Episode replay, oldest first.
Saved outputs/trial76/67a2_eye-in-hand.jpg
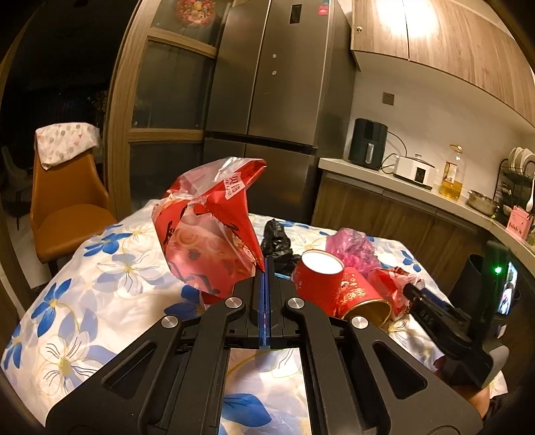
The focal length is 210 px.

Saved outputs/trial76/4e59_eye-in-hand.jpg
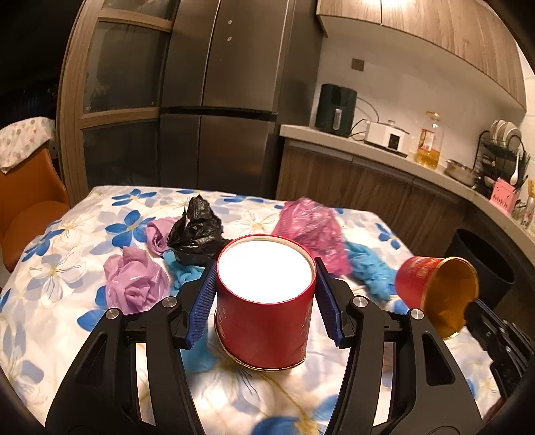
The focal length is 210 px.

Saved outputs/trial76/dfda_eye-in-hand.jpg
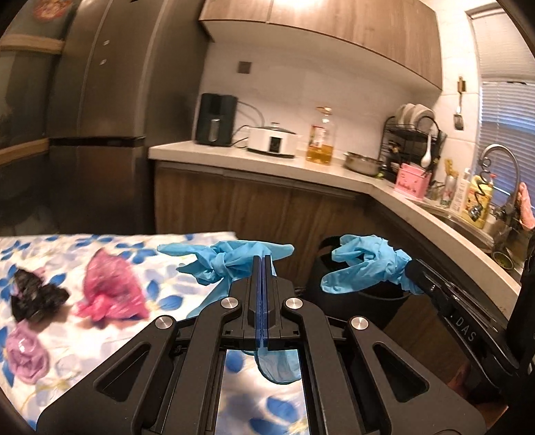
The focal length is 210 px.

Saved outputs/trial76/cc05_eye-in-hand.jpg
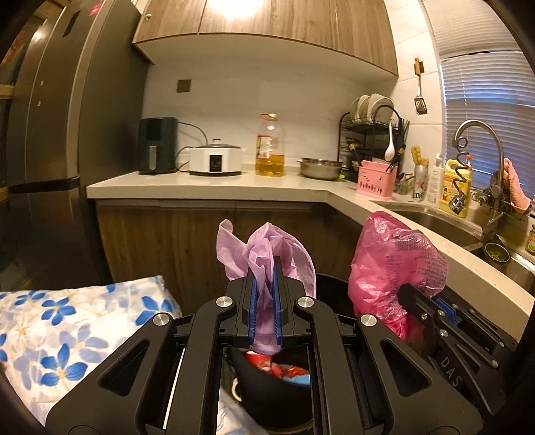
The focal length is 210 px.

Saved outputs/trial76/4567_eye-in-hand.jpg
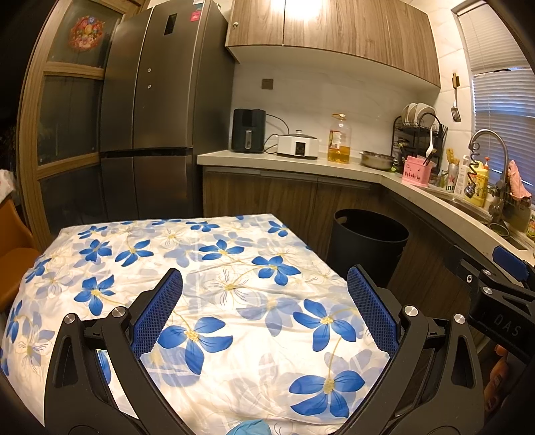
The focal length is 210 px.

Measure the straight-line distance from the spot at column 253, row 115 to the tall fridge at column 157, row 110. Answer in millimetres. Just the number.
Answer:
639
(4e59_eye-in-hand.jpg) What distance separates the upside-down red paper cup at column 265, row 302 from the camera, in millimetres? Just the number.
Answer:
82
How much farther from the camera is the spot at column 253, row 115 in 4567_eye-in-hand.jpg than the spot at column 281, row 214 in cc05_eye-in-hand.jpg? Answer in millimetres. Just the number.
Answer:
469
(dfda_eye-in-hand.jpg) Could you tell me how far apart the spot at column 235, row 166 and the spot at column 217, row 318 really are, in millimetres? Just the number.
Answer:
796
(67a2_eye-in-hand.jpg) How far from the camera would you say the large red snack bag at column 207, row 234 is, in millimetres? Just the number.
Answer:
115
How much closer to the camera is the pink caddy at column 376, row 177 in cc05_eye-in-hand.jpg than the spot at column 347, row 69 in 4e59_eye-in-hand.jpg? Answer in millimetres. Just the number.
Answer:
366
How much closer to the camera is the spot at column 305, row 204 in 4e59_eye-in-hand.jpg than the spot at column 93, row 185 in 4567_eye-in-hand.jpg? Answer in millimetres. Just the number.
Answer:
758
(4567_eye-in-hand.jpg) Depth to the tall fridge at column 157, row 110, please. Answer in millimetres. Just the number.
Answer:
838
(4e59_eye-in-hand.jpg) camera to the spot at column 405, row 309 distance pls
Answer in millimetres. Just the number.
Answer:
208
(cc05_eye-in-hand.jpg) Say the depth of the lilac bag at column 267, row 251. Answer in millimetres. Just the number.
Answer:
123
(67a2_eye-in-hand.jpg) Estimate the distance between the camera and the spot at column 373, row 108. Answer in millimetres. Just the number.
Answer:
1195
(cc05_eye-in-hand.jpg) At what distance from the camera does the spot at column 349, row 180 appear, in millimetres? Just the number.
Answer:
1216
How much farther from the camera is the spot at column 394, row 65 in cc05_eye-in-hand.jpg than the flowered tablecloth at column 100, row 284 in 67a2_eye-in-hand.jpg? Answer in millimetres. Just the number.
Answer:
636
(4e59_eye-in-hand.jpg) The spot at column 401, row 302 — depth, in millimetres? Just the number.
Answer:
223
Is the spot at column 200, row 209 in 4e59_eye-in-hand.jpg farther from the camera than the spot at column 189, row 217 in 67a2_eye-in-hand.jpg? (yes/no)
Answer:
Yes
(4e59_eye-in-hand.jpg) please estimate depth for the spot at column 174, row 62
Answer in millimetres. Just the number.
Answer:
810
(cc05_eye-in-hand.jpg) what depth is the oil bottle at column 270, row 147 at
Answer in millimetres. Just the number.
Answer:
1021
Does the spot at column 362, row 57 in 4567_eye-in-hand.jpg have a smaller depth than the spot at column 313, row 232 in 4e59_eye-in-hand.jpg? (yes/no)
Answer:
No
